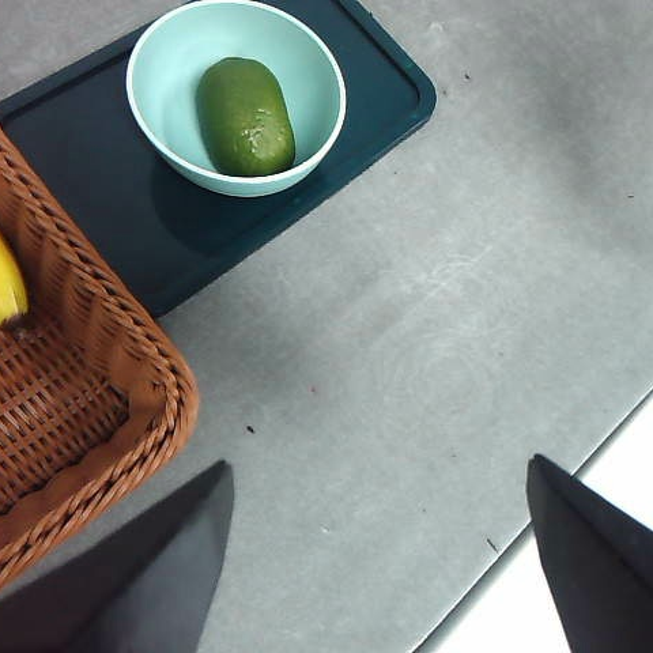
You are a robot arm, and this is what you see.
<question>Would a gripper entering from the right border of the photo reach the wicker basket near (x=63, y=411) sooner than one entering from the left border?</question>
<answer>no</answer>
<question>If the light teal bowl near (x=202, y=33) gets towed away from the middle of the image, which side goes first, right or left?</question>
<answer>left</answer>
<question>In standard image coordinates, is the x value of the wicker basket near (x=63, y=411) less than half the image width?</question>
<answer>yes</answer>
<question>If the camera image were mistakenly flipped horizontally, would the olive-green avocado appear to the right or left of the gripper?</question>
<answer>right</answer>
